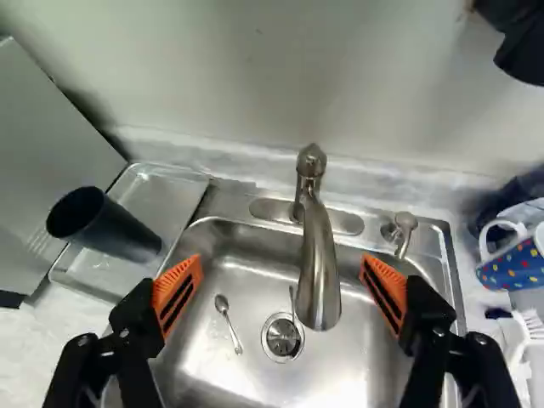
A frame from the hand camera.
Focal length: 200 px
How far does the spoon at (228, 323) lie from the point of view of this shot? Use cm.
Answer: around 55.6 cm
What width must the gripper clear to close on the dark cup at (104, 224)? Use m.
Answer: around 0.087 m
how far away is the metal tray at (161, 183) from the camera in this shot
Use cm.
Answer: around 54.0 cm
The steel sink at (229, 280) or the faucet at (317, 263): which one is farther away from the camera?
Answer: the steel sink
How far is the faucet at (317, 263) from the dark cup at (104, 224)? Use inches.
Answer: around 12.6 in
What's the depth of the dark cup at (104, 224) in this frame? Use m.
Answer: around 0.304 m
